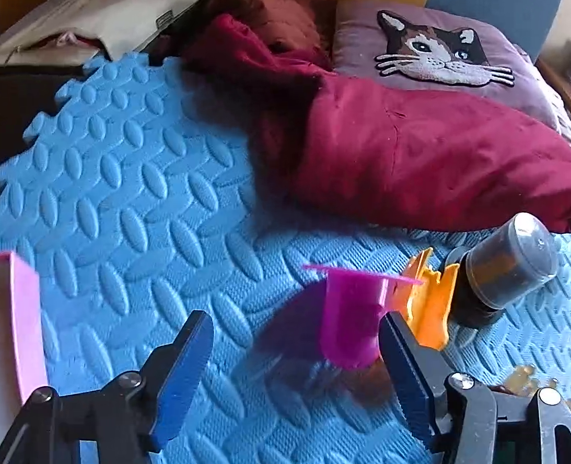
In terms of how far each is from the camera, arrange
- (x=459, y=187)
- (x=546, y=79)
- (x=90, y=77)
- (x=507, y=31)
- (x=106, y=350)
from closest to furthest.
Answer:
(x=106, y=350) < (x=459, y=187) < (x=90, y=77) < (x=507, y=31) < (x=546, y=79)

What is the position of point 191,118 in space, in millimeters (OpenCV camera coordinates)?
(-67, -81, 213)

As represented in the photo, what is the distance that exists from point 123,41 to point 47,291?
1.138ft

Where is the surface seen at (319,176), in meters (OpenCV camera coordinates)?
(0.018, -0.029, 0.170)

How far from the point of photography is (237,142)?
209 millimetres

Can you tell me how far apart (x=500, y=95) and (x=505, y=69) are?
0.085 meters

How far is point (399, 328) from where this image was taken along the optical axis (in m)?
0.100

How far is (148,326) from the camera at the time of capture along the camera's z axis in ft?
0.457

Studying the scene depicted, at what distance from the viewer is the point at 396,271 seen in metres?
0.183

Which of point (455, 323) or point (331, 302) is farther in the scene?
point (455, 323)

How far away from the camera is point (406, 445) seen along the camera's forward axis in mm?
131

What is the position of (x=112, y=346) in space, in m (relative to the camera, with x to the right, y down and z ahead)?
(-0.083, 0.054, 0.130)

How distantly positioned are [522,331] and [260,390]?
0.190m

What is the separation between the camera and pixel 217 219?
0.177 meters

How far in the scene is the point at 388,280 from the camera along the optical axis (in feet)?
0.425

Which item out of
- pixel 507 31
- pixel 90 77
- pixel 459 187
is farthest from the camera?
pixel 507 31

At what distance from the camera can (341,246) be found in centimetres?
18.4

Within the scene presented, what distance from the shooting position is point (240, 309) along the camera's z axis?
154mm

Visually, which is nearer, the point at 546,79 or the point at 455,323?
the point at 455,323

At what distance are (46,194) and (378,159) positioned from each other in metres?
0.207

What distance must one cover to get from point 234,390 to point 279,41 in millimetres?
365

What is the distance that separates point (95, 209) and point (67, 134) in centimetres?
7.9

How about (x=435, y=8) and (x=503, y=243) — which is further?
(x=435, y=8)
